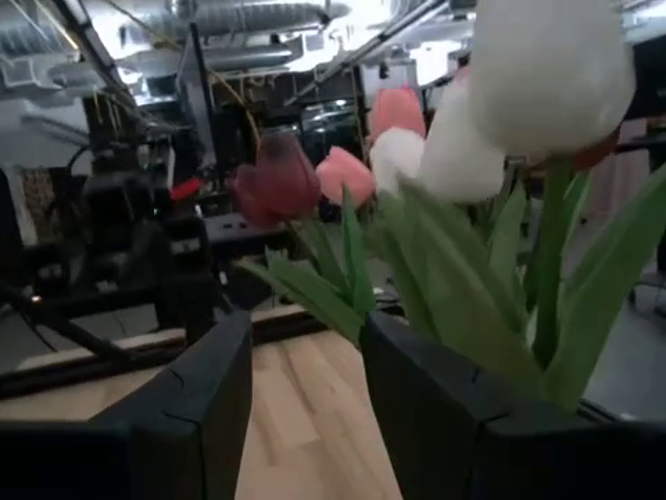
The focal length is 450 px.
Query: Sideways distance, fingertips to the pink tulip at (x=340, y=168)? Tell me briefly.
Result: From here, 1.6 inches to the right.
Query: Would a 5 inches advance of the TCP along its approach vector fall short of the pink tulip at (x=340, y=168)?
Result: yes
